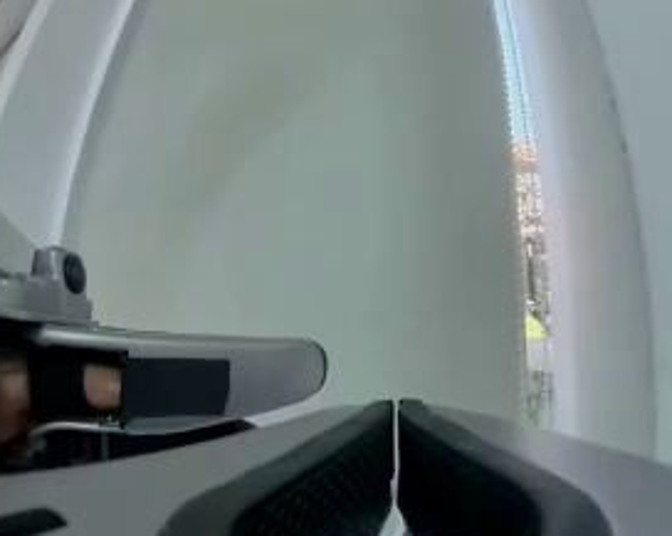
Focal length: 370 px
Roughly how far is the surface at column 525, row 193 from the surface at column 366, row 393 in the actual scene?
roughly 20.1 cm
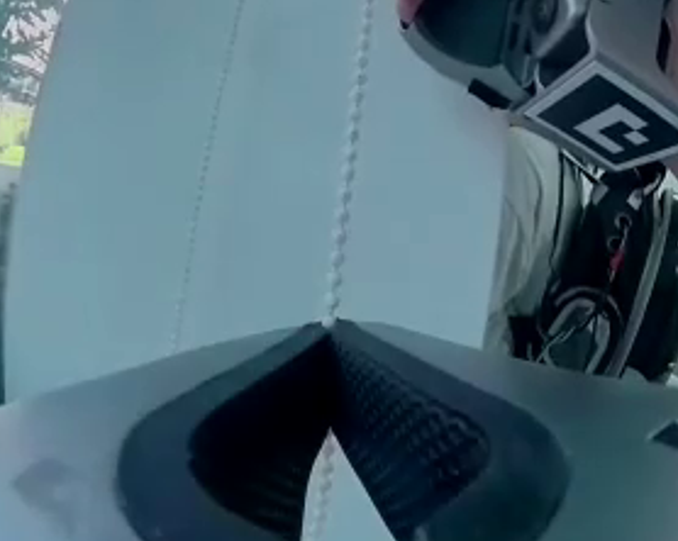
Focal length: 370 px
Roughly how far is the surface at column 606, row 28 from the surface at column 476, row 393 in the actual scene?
roughly 11.8 cm
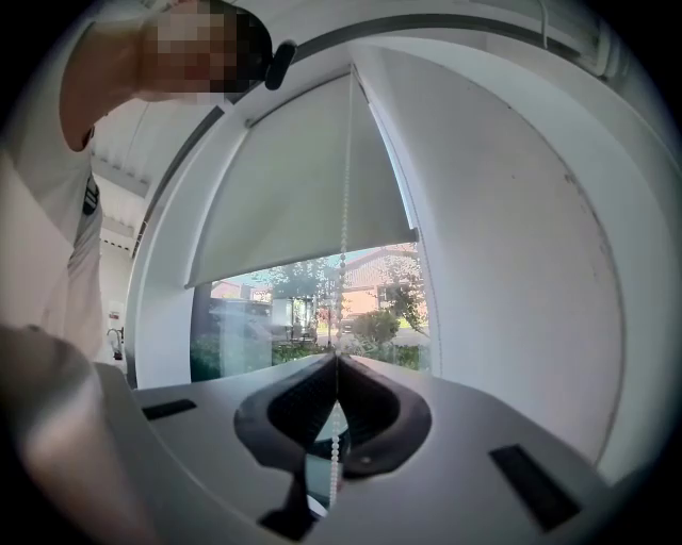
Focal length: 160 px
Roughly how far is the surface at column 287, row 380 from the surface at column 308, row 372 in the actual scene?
roughly 1.4 cm
